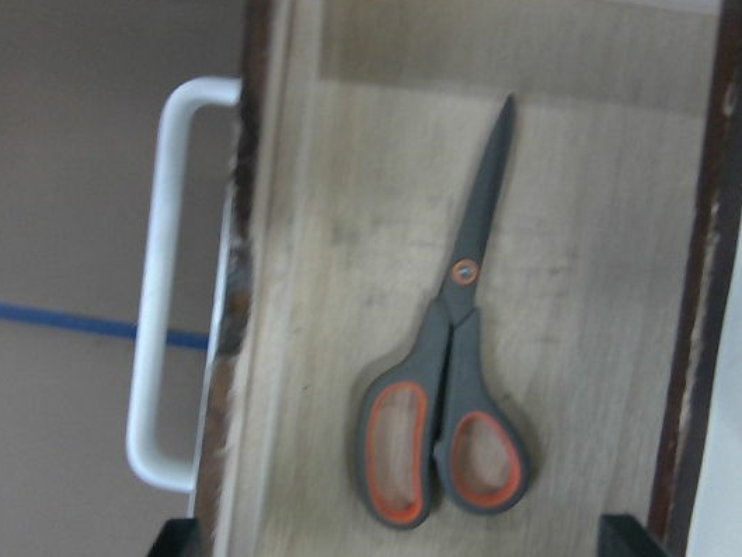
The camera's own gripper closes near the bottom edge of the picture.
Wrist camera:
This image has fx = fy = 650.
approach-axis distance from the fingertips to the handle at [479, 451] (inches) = 5
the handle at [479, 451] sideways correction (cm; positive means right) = +5
